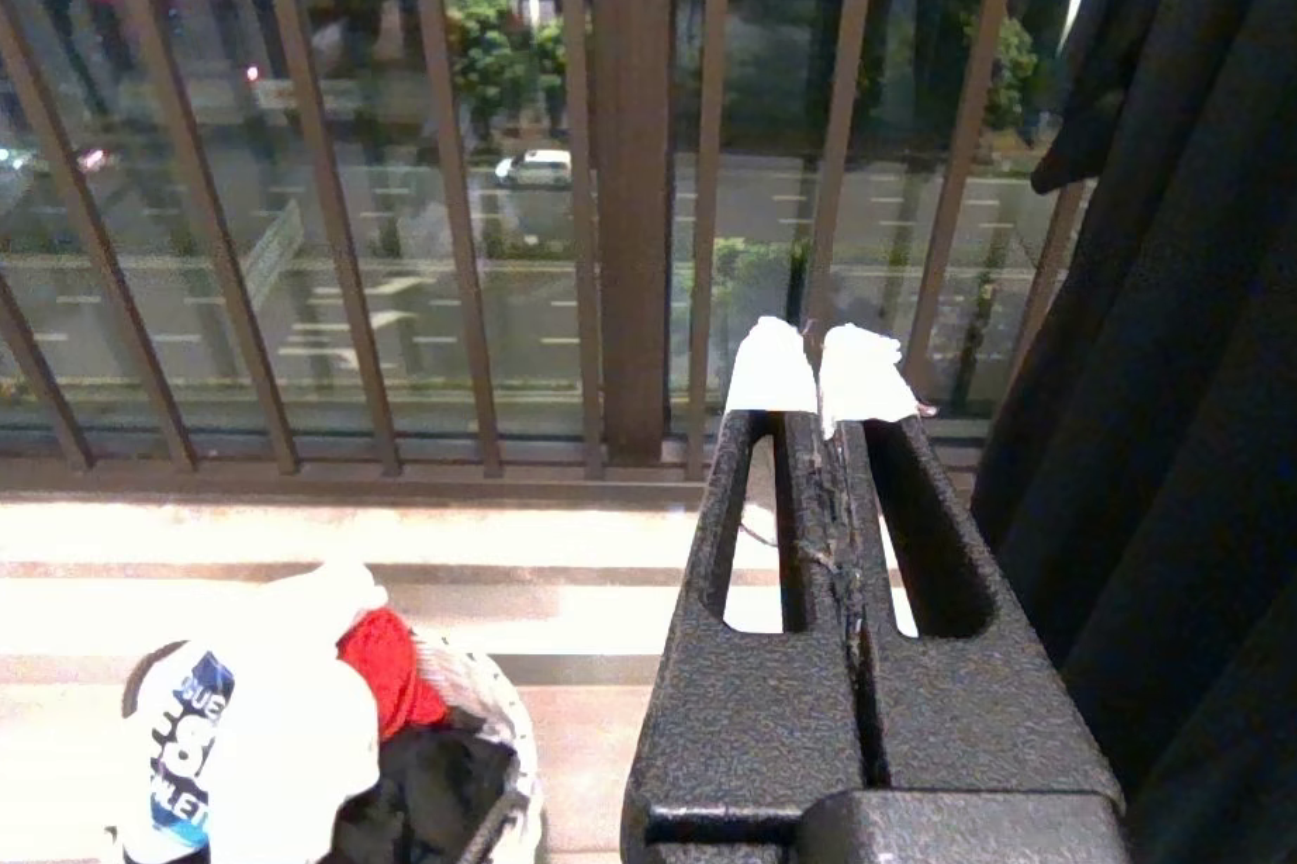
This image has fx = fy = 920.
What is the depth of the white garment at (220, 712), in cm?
85.1
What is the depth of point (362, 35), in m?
0.839
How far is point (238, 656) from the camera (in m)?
0.817
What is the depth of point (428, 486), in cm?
116.8
